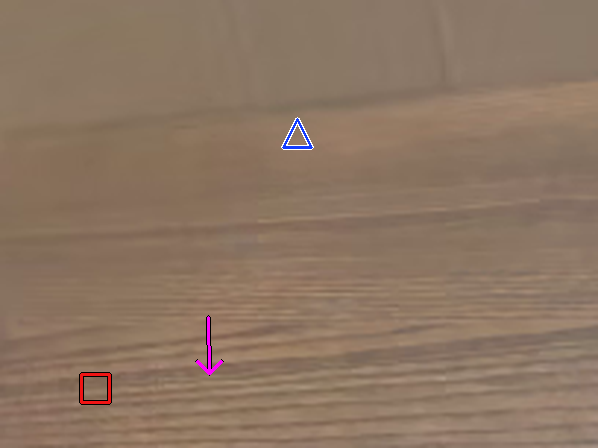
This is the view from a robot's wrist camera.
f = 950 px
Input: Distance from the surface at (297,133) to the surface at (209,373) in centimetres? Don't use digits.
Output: Twenty-five centimetres
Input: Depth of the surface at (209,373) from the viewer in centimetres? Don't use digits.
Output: Forty-four centimetres
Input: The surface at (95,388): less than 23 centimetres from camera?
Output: No
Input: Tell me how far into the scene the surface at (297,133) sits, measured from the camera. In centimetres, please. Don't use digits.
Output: Sixty-five centimetres
